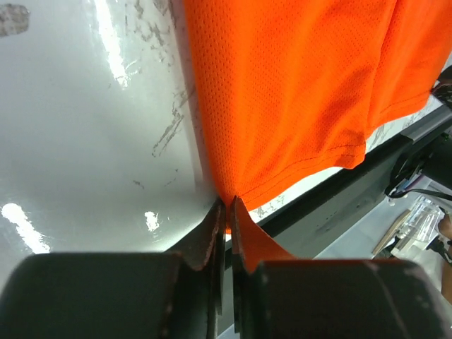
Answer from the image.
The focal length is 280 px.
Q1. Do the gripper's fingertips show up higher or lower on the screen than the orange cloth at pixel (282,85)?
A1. Lower.

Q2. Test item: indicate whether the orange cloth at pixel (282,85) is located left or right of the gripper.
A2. Right.

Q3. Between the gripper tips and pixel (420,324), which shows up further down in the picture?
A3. Pixel (420,324).

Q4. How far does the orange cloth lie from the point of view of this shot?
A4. Around 119 mm.

